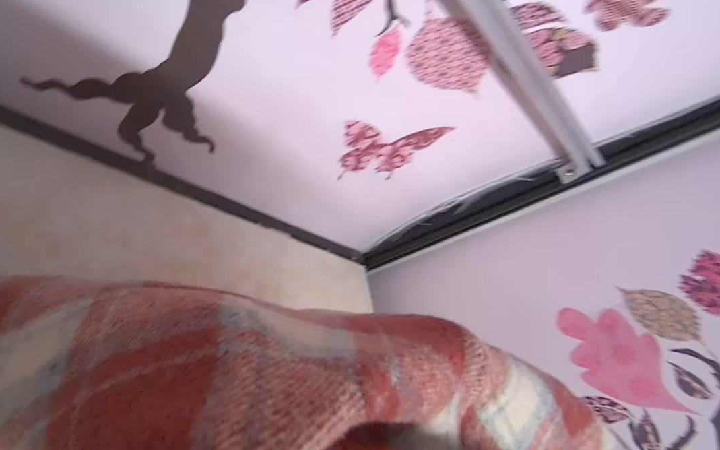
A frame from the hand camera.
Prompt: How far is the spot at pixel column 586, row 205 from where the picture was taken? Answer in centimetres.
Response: Measured from the camera, the spot at pixel column 586, row 205 is 84.7 cm away.

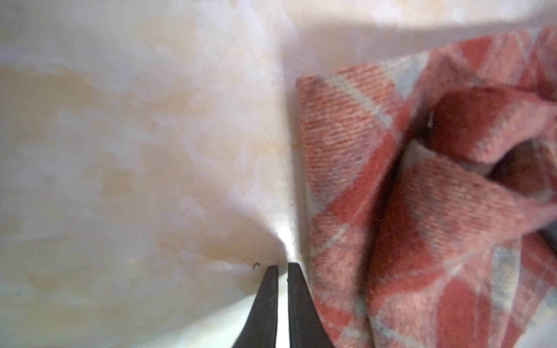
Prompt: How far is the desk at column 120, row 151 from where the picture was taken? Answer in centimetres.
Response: Measured from the camera, the desk at column 120, row 151 is 6.5 cm away.

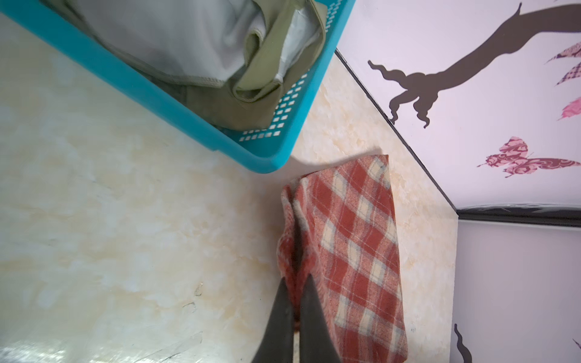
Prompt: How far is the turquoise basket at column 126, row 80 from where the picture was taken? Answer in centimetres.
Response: Measured from the camera, the turquoise basket at column 126, row 80 is 12.7 cm away.

